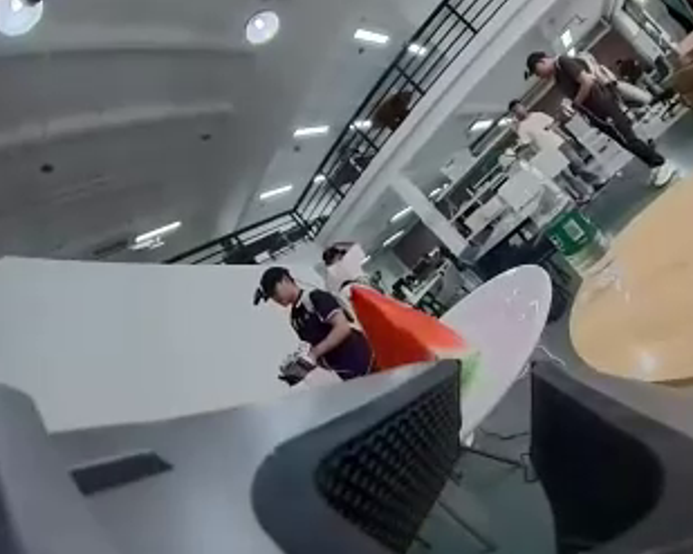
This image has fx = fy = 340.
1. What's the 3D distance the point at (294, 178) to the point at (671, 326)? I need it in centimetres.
About 664.2 cm.
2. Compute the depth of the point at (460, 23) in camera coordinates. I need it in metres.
The depth is 3.506 m.
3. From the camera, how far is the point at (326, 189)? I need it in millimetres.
The depth is 6284 mm.
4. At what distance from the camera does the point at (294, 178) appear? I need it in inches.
Looks like 255.9 in.
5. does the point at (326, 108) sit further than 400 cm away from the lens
yes
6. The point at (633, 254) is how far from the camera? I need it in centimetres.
Estimated at 47.2 cm.
